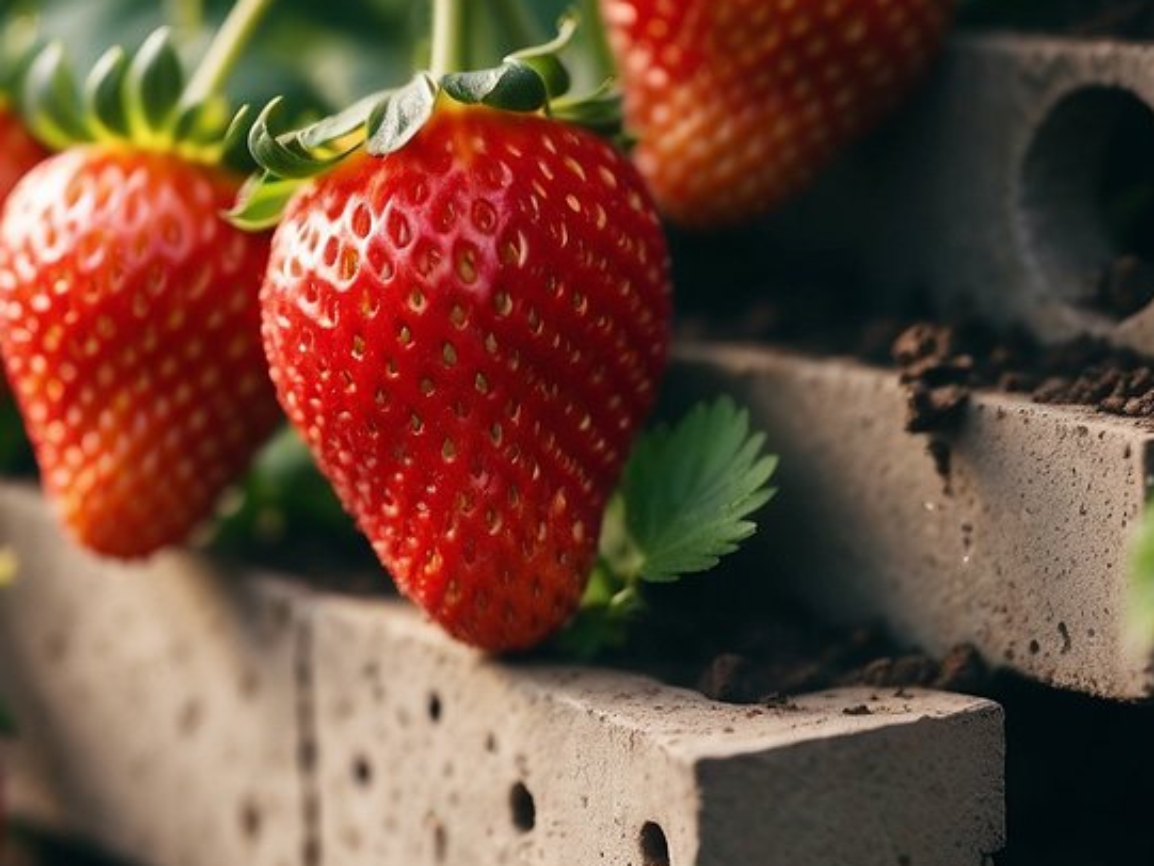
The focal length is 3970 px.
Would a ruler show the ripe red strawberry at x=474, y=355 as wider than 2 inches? nope
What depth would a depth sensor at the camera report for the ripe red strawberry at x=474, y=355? about 12 inches
